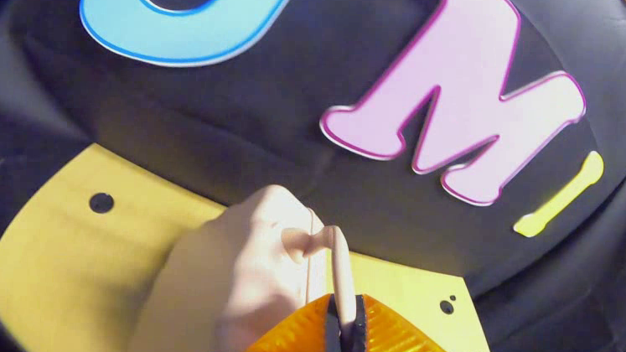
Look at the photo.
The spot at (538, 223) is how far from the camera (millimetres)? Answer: 499 mm or so.
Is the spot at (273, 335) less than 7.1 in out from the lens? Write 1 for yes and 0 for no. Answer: 1
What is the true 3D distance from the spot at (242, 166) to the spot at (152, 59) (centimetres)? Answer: 22.4 cm
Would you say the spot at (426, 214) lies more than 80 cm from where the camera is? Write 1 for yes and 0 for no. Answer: 0
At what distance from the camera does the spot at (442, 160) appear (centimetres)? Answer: 35.7 cm, roughly.
